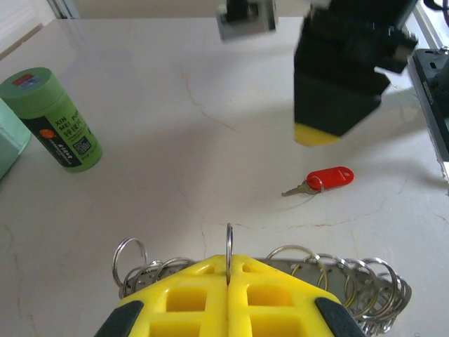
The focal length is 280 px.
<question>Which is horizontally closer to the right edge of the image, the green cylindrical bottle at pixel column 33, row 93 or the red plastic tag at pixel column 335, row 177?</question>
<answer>The red plastic tag.</answer>
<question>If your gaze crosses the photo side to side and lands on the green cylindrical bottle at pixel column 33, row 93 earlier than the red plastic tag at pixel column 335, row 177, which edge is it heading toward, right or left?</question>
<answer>Right.</answer>
